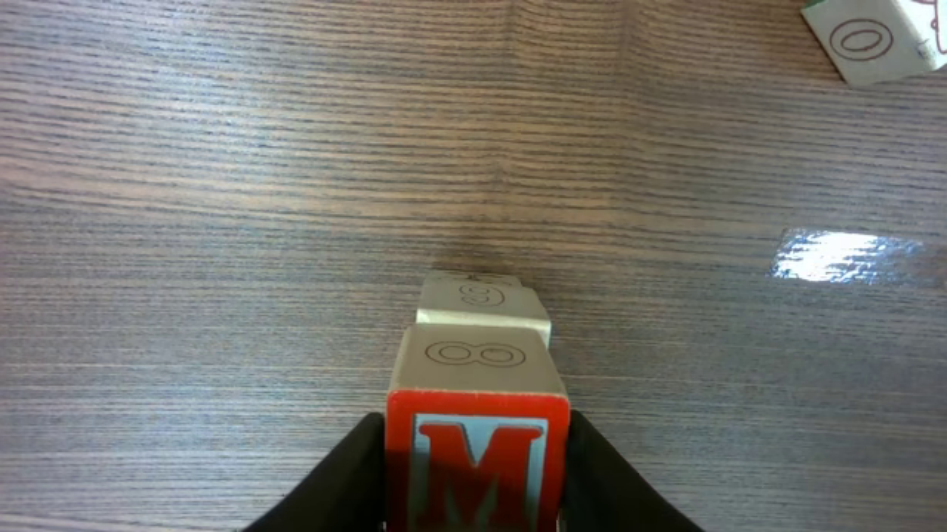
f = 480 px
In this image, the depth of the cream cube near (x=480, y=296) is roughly 5 inches.
